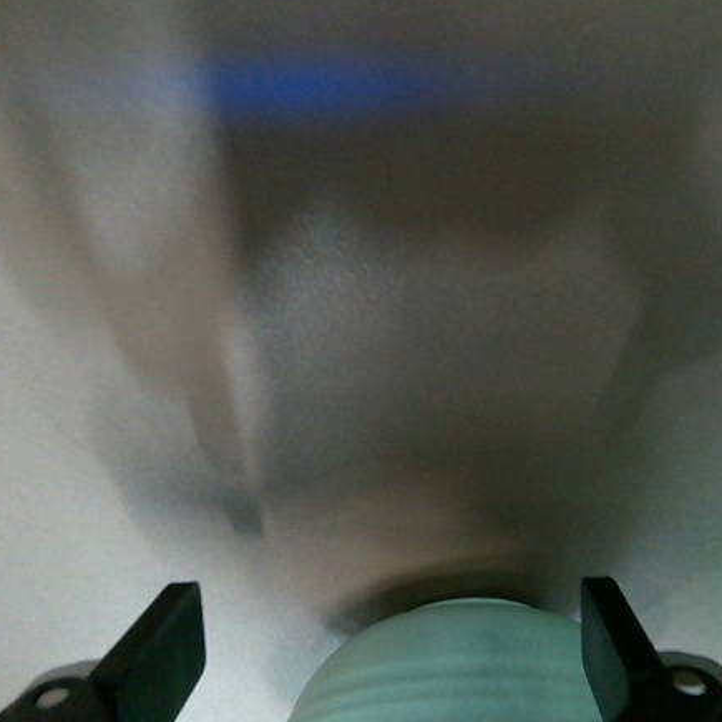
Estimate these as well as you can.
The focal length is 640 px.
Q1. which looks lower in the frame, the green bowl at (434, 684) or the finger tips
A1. the green bowl at (434, 684)

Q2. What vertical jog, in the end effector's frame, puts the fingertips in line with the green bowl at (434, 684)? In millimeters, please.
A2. down: 22 mm

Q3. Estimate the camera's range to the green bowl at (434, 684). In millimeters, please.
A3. approximately 159 mm

